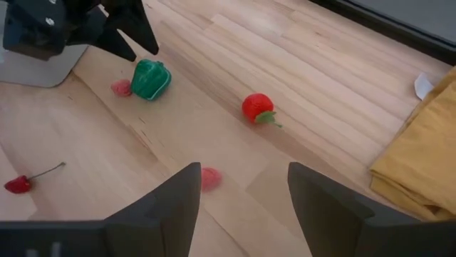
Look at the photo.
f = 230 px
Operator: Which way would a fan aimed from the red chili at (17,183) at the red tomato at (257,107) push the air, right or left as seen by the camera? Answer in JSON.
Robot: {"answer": "right"}
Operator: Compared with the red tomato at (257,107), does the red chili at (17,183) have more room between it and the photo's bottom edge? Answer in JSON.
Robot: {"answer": "no"}
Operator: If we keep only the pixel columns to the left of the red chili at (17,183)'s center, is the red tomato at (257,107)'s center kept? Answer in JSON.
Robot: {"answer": "no"}
